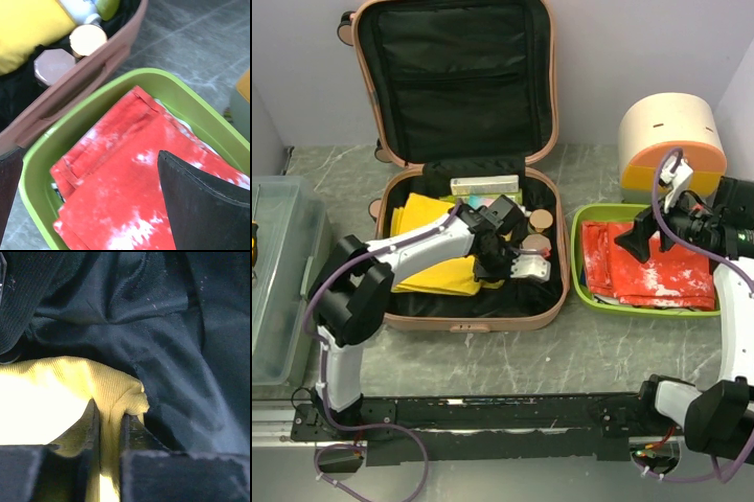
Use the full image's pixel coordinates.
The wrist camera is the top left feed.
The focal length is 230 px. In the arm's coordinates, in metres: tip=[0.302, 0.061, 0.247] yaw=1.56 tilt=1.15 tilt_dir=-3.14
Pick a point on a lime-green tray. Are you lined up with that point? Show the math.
Lime-green tray: at (102, 90)
Going straight down, the gripper lands at: (97, 173)
Offset right in the picture ≈ 0.007 m
Offset up in the picture ≈ 0.116 m
Picture right, in the arm's axes = (cos(yaw), sin(yaw)) = (cos(1.56), sin(1.56)) = (0.011, 1.000)
Picture up, in the arm's axes = (-sin(yaw), cos(yaw)) = (-1.000, 0.011)
Move = offset right × picture right + offset up × picture up = 0.007 × (0.011, 1.000) + 0.116 × (-1.000, 0.011) = (-0.116, 0.008) m
Goal = tip + move = (0.302, 0.061) + (-0.116, 0.008) = (0.186, 0.069) m
Length of the move = √((-0.116)² + 0.008²) = 0.116 m
Lined up (within 0.02 m)? 0.116 ≥ 0.02, so no
